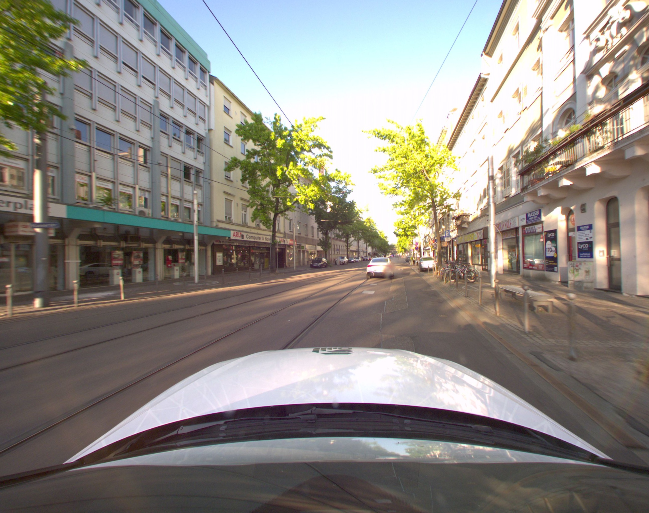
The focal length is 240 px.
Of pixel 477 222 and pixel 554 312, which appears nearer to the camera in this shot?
pixel 554 312

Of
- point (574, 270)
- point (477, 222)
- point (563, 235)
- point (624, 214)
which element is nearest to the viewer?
point (624, 214)

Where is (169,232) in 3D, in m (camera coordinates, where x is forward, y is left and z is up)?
(16.51, 10.83, 1.53)

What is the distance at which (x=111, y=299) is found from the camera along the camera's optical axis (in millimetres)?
10028

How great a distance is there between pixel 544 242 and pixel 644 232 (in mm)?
4729

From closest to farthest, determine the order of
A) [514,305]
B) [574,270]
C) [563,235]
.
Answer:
[514,305] → [574,270] → [563,235]

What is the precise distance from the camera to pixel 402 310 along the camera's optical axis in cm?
694

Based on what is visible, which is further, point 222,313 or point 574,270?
point 574,270

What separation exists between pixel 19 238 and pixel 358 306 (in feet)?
49.0

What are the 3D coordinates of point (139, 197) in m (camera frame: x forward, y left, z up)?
(16.37, 12.78, 3.81)

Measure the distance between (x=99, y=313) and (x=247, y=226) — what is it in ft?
66.6

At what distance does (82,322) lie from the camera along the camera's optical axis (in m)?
6.19

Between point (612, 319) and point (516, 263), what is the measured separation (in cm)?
1197

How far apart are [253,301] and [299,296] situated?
168 centimetres

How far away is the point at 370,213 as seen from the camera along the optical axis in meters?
73.4

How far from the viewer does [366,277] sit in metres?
16.6

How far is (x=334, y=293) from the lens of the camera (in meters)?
10.1

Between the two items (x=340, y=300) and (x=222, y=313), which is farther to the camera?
(x=340, y=300)

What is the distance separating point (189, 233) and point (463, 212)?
1008 inches

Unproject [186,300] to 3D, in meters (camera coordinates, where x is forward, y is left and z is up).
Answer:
(9.10, 5.35, -1.70)

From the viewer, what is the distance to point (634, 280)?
7.59 meters

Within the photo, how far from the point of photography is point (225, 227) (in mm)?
23470

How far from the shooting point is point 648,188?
738 cm
